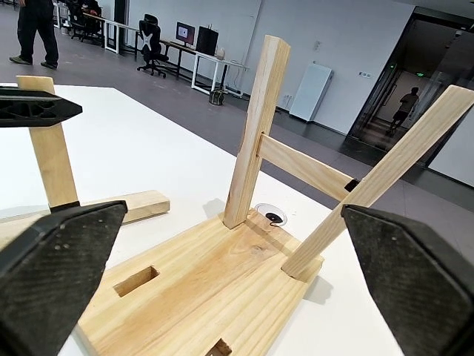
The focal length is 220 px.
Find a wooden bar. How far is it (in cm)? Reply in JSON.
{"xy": [453, 104], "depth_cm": 15.2}
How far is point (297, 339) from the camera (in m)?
0.21
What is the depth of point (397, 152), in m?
0.17
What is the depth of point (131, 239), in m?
0.25
